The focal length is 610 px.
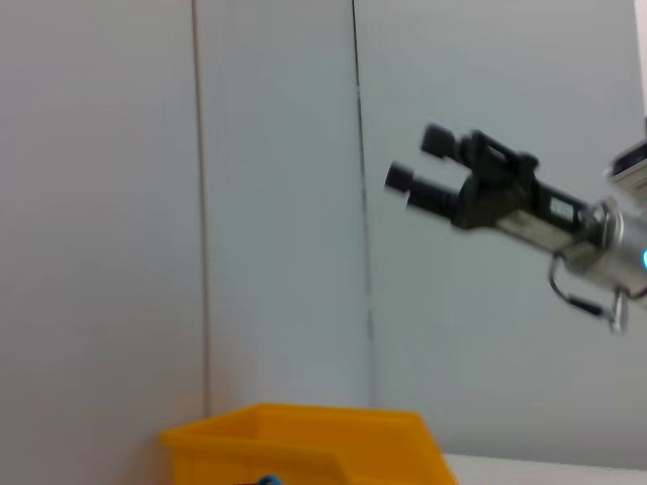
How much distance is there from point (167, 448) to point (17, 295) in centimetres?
18.7

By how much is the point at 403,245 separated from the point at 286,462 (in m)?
0.54

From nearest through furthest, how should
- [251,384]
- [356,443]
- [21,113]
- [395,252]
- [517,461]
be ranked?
[21,113], [356,443], [251,384], [517,461], [395,252]

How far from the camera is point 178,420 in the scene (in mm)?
580

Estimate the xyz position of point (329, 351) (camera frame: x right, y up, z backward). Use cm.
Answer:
(1.8, -14.6, -85.3)

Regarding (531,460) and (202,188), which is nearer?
(202,188)

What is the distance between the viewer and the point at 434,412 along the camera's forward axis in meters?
0.93

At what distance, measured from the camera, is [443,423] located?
91.7cm

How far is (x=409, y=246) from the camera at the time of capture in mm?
956

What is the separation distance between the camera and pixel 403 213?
962 mm

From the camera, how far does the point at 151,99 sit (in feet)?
1.92

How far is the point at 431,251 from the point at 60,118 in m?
0.59

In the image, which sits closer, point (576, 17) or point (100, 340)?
point (100, 340)

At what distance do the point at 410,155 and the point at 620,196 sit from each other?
298 mm

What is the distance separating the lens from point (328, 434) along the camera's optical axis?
0.59 m

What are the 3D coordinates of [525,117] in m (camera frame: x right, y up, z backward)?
(0.296, 0.182, -0.880)

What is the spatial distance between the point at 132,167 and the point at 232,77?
203 millimetres

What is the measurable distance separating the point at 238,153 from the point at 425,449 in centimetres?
37.1

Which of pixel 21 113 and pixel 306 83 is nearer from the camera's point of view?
pixel 21 113

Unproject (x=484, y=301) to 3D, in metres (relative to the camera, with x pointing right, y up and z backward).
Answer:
(0.245, -0.082, -0.901)

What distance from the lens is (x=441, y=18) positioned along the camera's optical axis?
94.4 cm

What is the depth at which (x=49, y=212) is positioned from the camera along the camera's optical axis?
476 millimetres

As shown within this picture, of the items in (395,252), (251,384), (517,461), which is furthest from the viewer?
(395,252)
